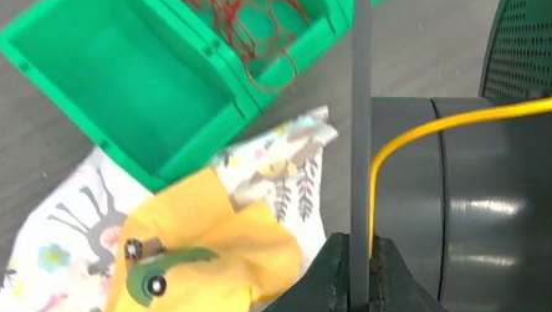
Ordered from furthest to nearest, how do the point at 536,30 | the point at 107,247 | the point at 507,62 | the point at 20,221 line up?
the point at 20,221 > the point at 107,247 > the point at 507,62 > the point at 536,30

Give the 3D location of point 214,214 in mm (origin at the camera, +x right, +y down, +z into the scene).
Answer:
(-52, 52, 490)

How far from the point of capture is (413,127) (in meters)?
0.155

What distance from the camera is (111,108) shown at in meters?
0.538

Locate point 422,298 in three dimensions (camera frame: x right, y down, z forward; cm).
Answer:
(2.6, 2.5, 9.1)

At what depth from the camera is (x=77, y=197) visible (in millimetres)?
490

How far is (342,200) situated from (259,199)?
0.268ft

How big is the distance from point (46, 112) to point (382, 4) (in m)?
0.347

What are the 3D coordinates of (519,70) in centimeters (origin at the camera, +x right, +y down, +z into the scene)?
(8.8, -3.1, 18.5)

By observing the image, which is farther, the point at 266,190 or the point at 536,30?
the point at 266,190

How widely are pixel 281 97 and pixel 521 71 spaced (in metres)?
0.373

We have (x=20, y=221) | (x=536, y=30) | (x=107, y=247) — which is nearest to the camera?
(x=536, y=30)

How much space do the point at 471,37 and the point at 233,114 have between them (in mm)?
274

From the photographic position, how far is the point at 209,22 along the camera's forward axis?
556mm

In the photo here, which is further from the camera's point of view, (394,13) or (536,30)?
(394,13)

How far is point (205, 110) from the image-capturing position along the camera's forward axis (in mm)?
538

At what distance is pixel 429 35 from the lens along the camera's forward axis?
56.5cm

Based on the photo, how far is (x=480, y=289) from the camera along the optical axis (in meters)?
0.148

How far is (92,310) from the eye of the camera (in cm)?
49.1

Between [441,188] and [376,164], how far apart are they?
0.81 inches

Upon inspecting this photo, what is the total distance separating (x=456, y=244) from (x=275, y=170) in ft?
1.245

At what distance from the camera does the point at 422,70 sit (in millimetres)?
557

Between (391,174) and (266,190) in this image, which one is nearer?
(391,174)
